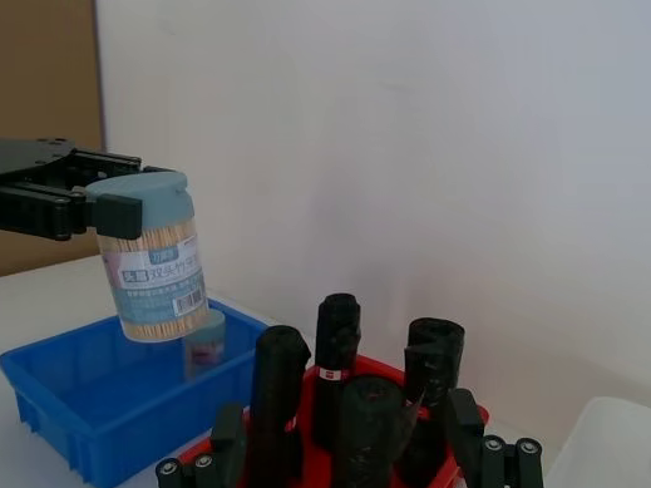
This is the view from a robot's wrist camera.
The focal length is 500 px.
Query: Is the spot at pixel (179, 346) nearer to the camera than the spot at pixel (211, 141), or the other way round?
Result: spot at pixel (179, 346)
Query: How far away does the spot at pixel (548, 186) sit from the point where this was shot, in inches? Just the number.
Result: 18.9
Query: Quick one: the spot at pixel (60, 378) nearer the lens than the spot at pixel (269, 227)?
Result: yep
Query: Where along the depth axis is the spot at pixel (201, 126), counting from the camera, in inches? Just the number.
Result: 29.8
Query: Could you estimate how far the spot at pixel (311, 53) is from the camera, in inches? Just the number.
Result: 24.2
